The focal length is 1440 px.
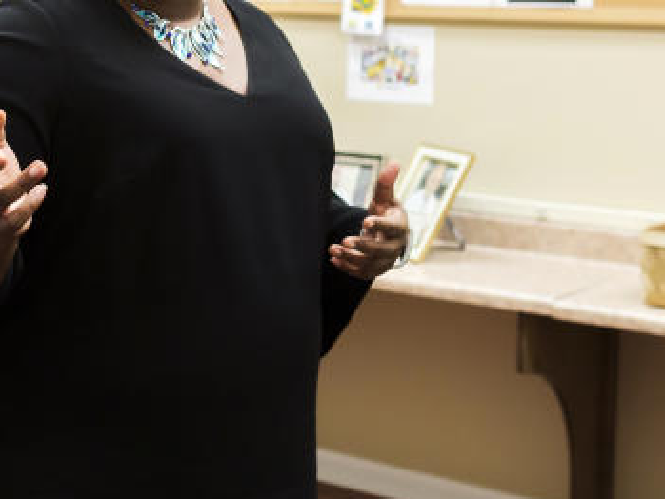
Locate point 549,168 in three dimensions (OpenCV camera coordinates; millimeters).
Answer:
(556, -210, 3789)

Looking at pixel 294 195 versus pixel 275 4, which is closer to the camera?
pixel 294 195

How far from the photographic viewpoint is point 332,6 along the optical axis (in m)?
4.06

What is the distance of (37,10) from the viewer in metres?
1.53

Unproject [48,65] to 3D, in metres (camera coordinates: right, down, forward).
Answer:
(-0.30, -0.19, 1.49)

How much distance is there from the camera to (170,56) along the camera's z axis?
1.58 m

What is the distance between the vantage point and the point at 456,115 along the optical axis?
12.8ft

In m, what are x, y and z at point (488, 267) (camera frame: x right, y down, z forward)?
(0.39, 0.04, 3.65)

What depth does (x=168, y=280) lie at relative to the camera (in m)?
1.52

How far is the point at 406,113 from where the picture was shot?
3981 mm

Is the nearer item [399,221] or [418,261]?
[399,221]

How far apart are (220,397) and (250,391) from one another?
4 cm

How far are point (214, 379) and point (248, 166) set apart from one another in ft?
0.77

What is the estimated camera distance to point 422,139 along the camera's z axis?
13.0 ft

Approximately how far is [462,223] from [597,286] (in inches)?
22.0

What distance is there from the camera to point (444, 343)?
3984mm

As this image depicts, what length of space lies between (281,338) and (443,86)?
2.39 meters

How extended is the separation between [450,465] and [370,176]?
828 mm

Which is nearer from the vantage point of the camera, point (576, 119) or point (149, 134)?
point (149, 134)

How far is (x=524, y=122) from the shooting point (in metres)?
3.80

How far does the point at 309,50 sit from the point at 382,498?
1293 mm
